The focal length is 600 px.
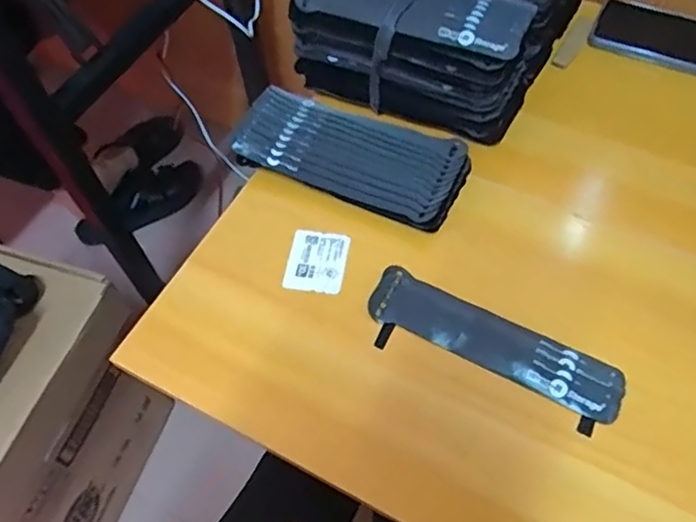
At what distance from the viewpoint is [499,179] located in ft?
1.84

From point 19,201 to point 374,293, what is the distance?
0.94m

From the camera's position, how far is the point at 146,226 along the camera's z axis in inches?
46.20

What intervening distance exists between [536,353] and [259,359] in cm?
21.2

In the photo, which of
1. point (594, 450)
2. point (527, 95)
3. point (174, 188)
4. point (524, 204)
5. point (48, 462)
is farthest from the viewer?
point (174, 188)

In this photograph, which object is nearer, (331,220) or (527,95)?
(331,220)

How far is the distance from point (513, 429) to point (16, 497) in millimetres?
526

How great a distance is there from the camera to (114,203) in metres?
1.11

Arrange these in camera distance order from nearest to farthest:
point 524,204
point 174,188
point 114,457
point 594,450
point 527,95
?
point 594,450 → point 524,204 → point 527,95 → point 114,457 → point 174,188

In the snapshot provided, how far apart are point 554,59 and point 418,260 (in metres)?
0.29

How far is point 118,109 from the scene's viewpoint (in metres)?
1.17

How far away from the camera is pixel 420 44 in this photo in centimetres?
50.5

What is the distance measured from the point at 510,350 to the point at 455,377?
0.05 meters

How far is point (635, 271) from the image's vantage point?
510 mm

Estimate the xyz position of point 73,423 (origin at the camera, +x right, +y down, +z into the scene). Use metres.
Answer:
(-0.323, 0.192, 0.703)

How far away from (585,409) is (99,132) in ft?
3.49

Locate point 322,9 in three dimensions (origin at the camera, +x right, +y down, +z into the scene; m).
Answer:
(-0.022, -0.222, 0.528)

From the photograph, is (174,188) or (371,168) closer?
(371,168)

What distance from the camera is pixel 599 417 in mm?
433

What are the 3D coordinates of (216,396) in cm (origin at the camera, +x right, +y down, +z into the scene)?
(-9.8, 10.1, 44.5)

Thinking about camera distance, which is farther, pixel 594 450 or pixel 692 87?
pixel 692 87

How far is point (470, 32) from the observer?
493 mm

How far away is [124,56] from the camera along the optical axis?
2.188 ft
